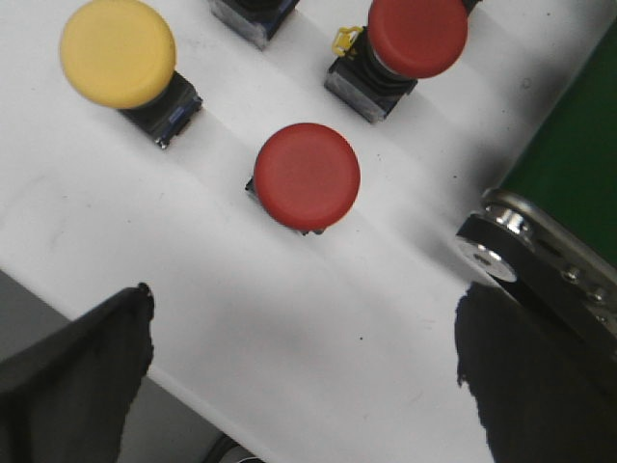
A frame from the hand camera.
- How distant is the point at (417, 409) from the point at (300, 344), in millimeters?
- About 69 millimeters
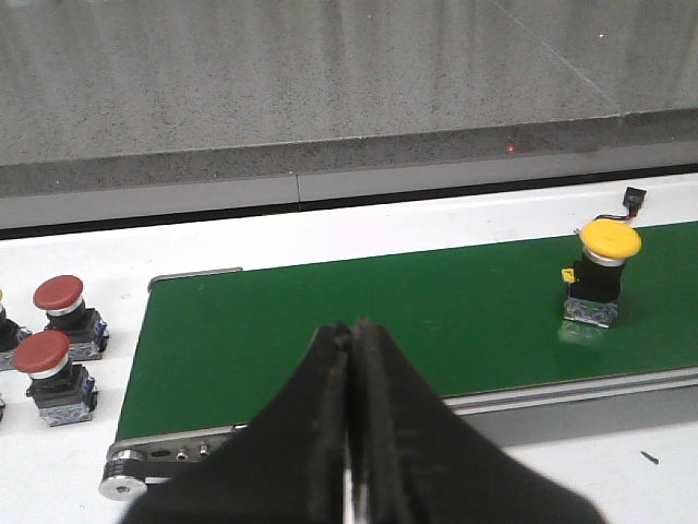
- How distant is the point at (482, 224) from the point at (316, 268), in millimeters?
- About 239 millimeters
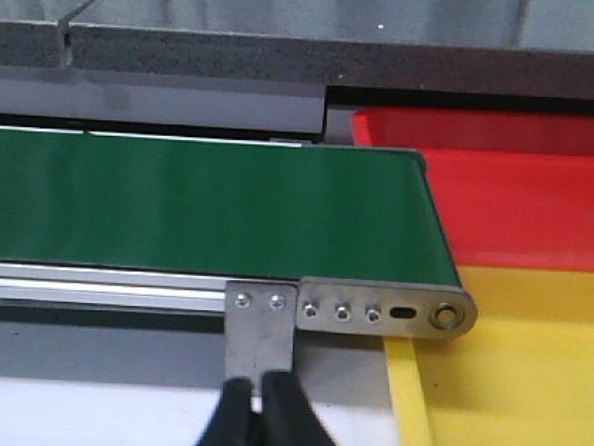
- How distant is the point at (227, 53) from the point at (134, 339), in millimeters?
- About 296 millimeters
